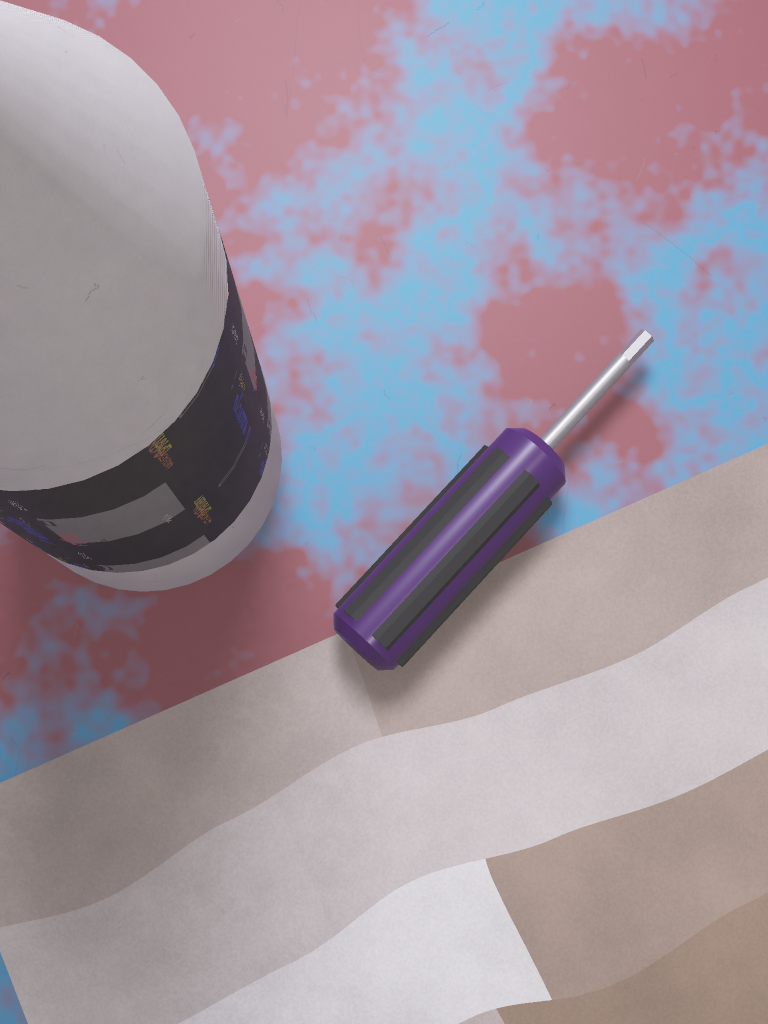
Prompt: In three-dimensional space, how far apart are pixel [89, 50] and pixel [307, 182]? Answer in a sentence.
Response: From pixel [89, 50] to pixel [307, 182] it is 214 millimeters.

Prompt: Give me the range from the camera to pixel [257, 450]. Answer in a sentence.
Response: The range from the camera to pixel [257, 450] is 371 millimeters.

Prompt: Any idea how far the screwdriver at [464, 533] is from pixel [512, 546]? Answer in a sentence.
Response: The estimated distance from pixel [512, 546] to the screwdriver at [464, 533] is 17 millimeters.

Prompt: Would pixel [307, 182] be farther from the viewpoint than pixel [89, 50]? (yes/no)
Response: yes

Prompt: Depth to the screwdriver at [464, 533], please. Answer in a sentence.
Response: Seen from the camera, the screwdriver at [464, 533] lies at a depth of 406 millimeters.

